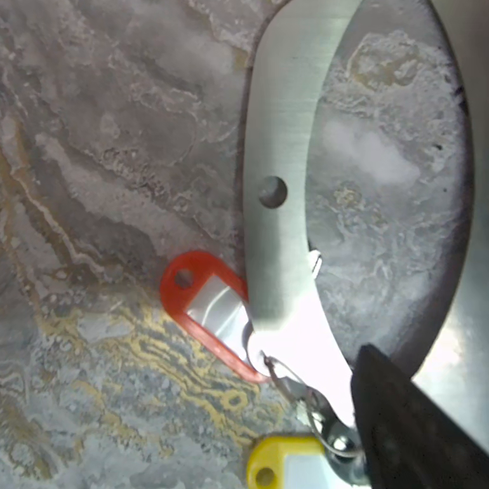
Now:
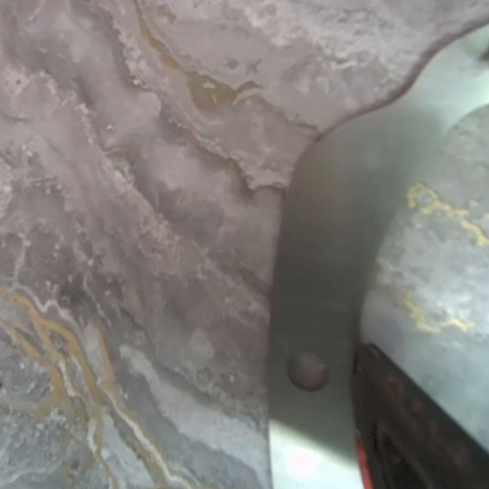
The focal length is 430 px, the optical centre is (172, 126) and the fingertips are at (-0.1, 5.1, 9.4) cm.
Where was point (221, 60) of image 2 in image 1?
out of view
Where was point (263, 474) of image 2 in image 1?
[159, 239]
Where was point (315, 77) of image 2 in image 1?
out of view
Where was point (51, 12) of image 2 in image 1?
out of view
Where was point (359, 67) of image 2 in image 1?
out of view
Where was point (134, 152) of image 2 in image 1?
out of view
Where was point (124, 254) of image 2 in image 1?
[44, 47]
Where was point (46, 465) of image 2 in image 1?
out of view
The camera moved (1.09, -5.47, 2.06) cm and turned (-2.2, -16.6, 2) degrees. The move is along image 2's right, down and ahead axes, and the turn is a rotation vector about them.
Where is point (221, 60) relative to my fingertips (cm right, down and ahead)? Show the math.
Same point in image 1: out of view, so can't triangulate
Estimated depth ≈ 9.4 cm
Right of the camera ≈ 1.1 cm
Down from the camera ≈ -1.3 cm
Offset = (right, down, depth) - fingertips = (1.1, -1.3, 9.4) - (-0.1, 5.1, 9.4) = (1.2, -6.4, 0.0) cm
Would closing now pinch that exact spot? no
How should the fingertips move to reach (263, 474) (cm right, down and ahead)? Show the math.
Same point in image 1: (159, 239)
Lens distortion: small
Corrected for the turn = (159, 239) rotated by (2.2, 16.6, -2) degrees = (290, 223)
Parallax in y = 223 - 474 = -251 px
Pixels from centre = 223 - 126 = 97 px
Depth = (focal length · move down - pixels from centre · move ahead) / parallax = (430 · (-5.47) - 97 · 2.06) / (-251) = (-2352.1 - 199.82) / (-251) = -2551.92 / (-251) = 10.2 cm
Right of the camera ≈ 2.2 cm
Down from the camera ≈ 7.8 cm
Offset = (right, down, depth) - fingertips = (2.2, 7.8, 10.2) - (-0.1, 5.1, 9.4) = (2.3, 2.7, 0.8) cm
Would closing now pinch that exact spot? no
